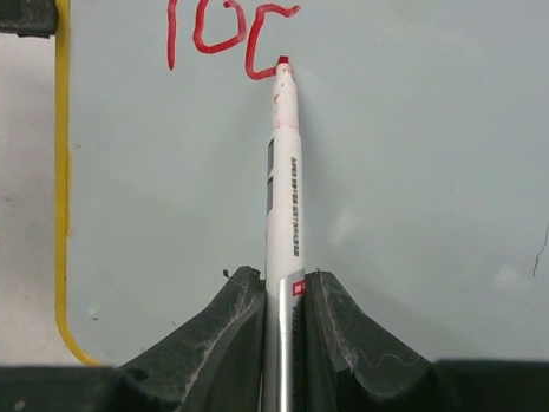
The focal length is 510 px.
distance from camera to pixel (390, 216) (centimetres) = 18
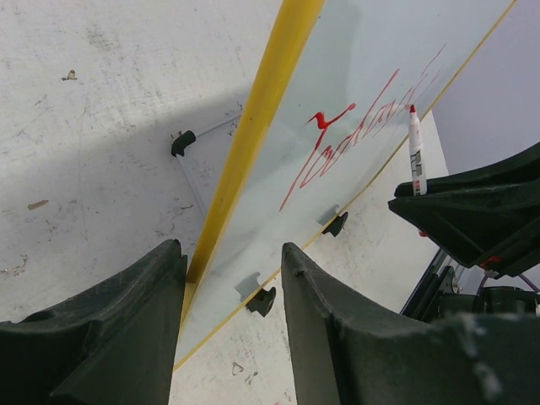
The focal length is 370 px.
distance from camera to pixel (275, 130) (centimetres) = 10
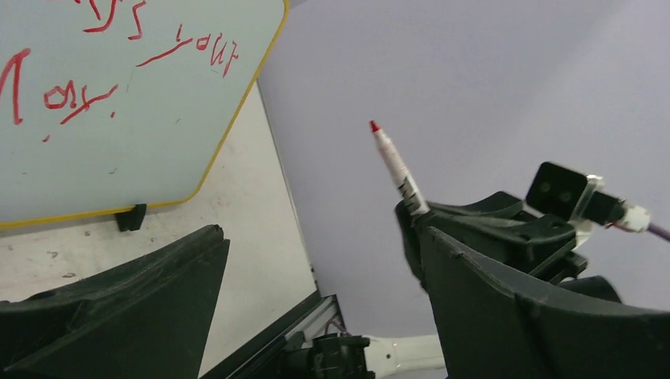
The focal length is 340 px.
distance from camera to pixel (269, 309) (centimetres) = 59
